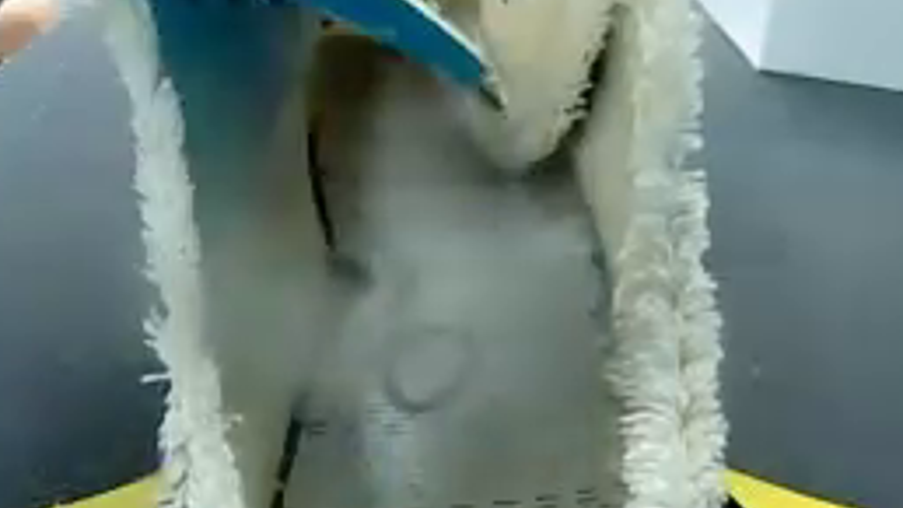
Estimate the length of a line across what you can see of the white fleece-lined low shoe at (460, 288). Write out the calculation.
Real span ≈ 7.3 cm
Opposite edges: (150, 333), (704, 254)
Apparent span = √((704 − 150)² + (333 − 254)²) = 560 px
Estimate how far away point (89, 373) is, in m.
0.153
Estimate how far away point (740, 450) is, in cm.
14.4
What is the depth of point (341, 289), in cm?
15.2
